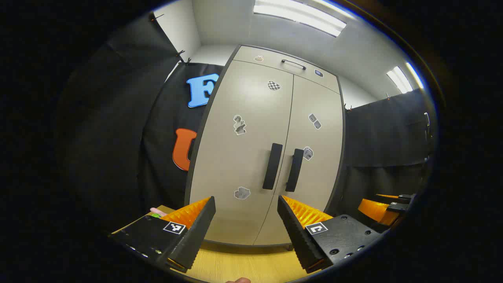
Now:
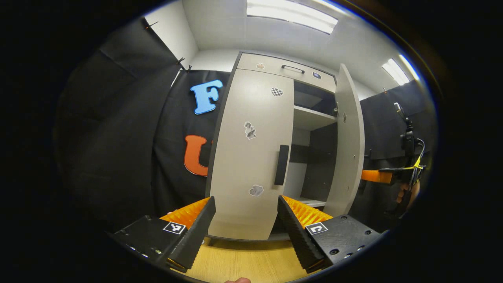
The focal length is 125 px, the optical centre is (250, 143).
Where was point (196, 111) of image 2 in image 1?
[190, 104]
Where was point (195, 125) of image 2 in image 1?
[187, 118]
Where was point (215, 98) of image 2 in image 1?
[210, 92]
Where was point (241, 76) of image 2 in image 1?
[237, 68]
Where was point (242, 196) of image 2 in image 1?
[225, 198]
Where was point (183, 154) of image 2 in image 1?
[172, 148]
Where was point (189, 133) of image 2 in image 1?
[180, 126]
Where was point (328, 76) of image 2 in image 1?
[331, 75]
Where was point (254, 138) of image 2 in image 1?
[243, 133]
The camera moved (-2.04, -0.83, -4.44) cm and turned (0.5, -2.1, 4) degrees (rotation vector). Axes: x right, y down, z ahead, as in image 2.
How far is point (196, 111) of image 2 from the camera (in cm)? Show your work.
Same point in image 1: (190, 104)
Lens distortion: too large to triangulate
Estimated depth ≈ 83.6 cm
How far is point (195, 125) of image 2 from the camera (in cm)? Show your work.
Same point in image 1: (187, 118)
Lens distortion: too large to triangulate
Estimated depth ≈ 81.8 cm
